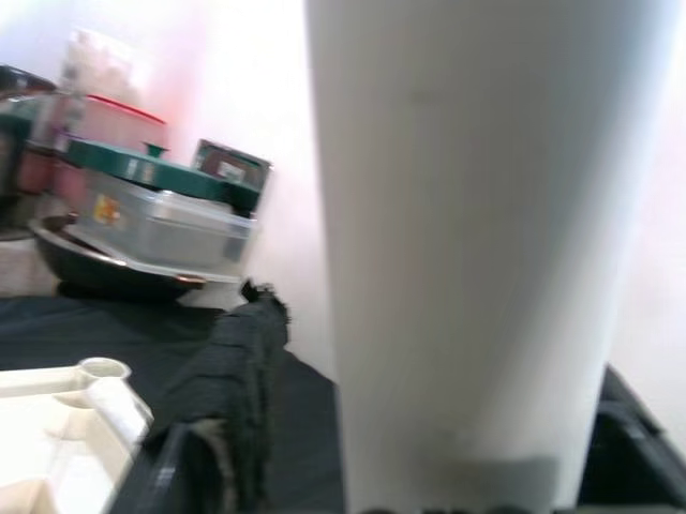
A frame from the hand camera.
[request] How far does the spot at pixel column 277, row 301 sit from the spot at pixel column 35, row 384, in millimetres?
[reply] 461
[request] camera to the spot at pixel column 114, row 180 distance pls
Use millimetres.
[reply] 832
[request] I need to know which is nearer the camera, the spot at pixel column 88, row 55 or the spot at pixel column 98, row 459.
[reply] spot at pixel column 98, row 459
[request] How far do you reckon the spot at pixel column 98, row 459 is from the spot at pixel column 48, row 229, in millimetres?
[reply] 608
